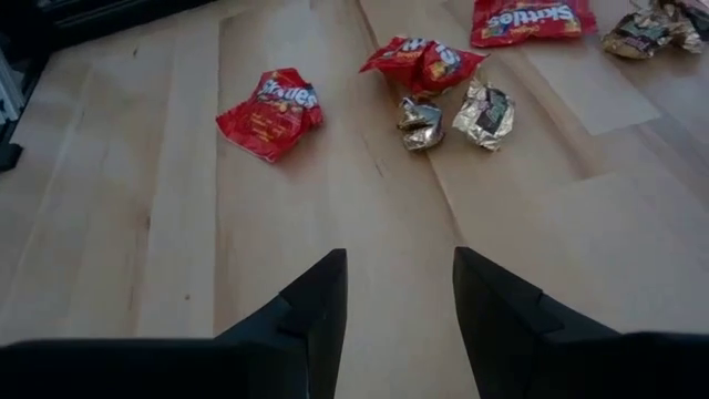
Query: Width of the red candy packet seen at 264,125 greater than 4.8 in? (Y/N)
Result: N
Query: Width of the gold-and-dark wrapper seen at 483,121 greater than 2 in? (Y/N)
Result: N
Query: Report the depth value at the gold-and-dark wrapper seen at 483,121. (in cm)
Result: Roughly 20.5 cm
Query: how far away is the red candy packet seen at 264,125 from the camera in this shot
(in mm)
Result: Roughly 252 mm
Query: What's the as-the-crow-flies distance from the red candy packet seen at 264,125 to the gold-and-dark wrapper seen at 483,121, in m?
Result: Roughly 0.145 m
